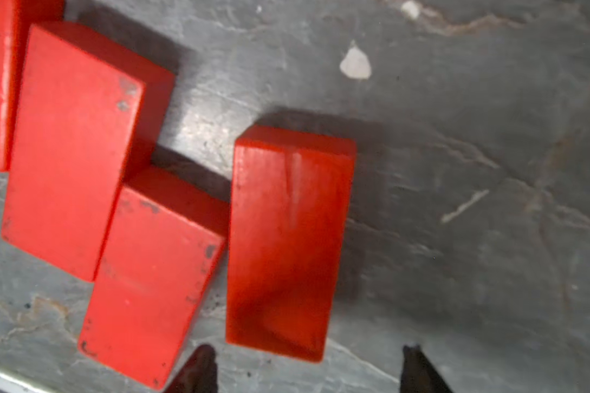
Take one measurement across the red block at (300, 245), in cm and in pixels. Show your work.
Real size ≈ 2.8 cm
Edge pixels: (229, 235), (340, 252)
Size in the image = √((340 - 229)² + (252 - 235)²) = 112 px
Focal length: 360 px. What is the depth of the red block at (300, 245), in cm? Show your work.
Distance = focal length × real size / size in the image = 360 × 2.8 / 112 = 9.0 cm
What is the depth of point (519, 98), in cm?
8.7
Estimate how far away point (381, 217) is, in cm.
10.1
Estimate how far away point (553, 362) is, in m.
0.109
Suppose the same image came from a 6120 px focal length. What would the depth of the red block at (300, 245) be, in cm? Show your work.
Distance = focal length × real size / size in the image = 6120 × 2.8 / 112 = 153.0 cm
